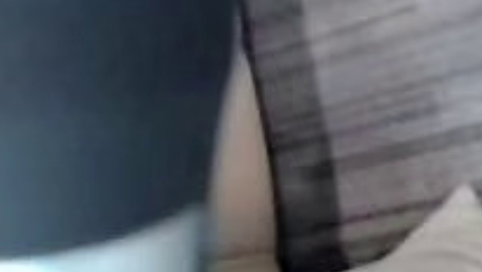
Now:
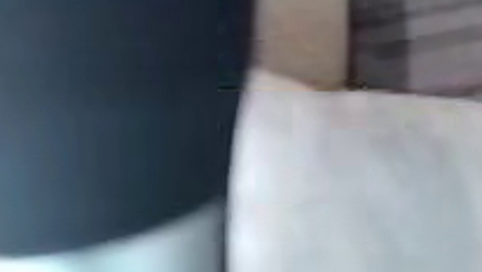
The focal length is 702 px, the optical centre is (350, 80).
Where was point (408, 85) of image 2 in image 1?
[337, 207]
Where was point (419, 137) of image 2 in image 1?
out of view
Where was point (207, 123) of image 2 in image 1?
on the gripper
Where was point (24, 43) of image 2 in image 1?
on the gripper
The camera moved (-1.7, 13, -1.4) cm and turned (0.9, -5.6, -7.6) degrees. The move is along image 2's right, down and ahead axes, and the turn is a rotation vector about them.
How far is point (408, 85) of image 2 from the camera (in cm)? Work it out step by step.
In image 1: (337, 207)
Lens distortion: small
Without the rotation = (337, 207) rotated by (-0.9, 5.6, 7.6) degrees = (388, 220)
Shift in y = 220 - 85 = 135 px
Pixels from centre = 220 - 80 = 140 px
Depth = (focal length * move down - pixels from centre * move ahead) / shift = (702 * 13 - 140 * (-1.4)) / 135 = (9126 - (-196)) / 135 = 9322 / 135 = 69.1 cm
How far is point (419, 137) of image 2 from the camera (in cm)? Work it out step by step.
In image 1: out of view, so can't triangulate
Estimated depth ~ 40.6 cm
